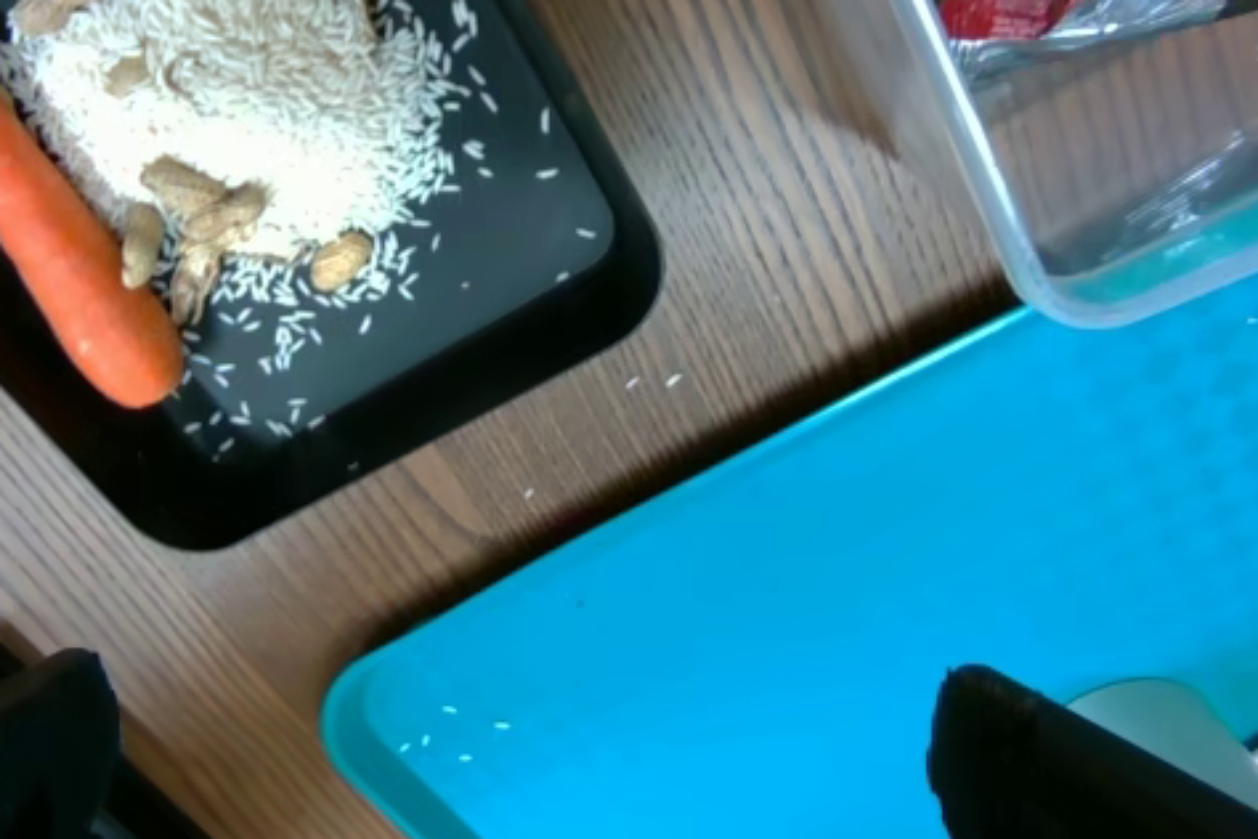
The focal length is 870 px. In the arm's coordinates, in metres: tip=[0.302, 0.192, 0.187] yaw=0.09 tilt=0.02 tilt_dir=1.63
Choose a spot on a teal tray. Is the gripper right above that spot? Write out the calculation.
Teal tray: pixel (1068, 511)
Spot straight below the gripper: (524, 236)
Error right in the image ≈ 0.199 m
Error up in the image ≈ -0.099 m
Image right, in the arm's axes = (cos(yaw), sin(yaw)) = (cos(0.09), sin(0.09)) = (0.996, 0.090)
Image up, in the arm's axes = (-sin(yaw), cos(yaw)) = (-0.090, 0.996)
Move = error right · image right + error up · image up = 0.199 · (0.996, 0.090) + (-0.099) · (-0.090, 0.996) = (0.207, -0.081) m
Goal = tip + move = (0.302, 0.192) + (0.207, -0.081) = (0.509, 0.111) m
Distance to move = √(0.207² + (-0.081)²) = 0.222 m
Lined up (within 0.02 m)? 0.222 ≥ 0.02, so no
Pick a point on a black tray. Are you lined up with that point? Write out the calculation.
Black tray: pixel (532, 293)
Spot straight below the gripper: (524, 236)
Error right in the image ≈ 0.002 m
Error up in the image ≈ -0.019 m
Image right, in the arm's axes = (cos(yaw), sin(yaw)) = (cos(0.09), sin(0.09)) = (0.996, 0.090)
Image up, in the arm's axes = (-sin(yaw), cos(yaw)) = (-0.090, 0.996)
Move = error right · image right + error up · image up = 0.002 · (0.996, 0.090) + (-0.019) · (-0.090, 0.996) = (0.004, -0.019) m
Goal = tip + move = (0.302, 0.192) + (0.004, -0.019) = (0.306, 0.173) m
Distance to move = √(0.004² + (-0.019)²) = 0.019 m
Lined up (within 0.02 m)? 0.019 < 0.02, so yes
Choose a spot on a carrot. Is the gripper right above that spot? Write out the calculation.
Carrot: pixel (112, 327)
Spot straight below the gripper: (524, 236)
Error right in the image ≈ -0.122 m
Error up in the image ≈ -0.022 m
Image right, in the arm's axes = (cos(yaw), sin(yaw)) = (cos(0.09), sin(0.09)) = (0.996, 0.090)
Image up, in the arm's axes = (-sin(yaw), cos(yaw)) = (-0.090, 0.996)
Move = error right · image right + error up · image up = -0.122 · (0.996, 0.090) + (-0.022) · (-0.090, 0.996) = (-0.120, -0.033) m
Goal = tip + move = (0.302, 0.192) + (-0.120, -0.033) = (0.182, 0.159) m
Distance to move = √((-0.120)² + (-0.033)²) = 0.124 m
Lined up (within 0.02 m)? 0.124 ≥ 0.02, so no
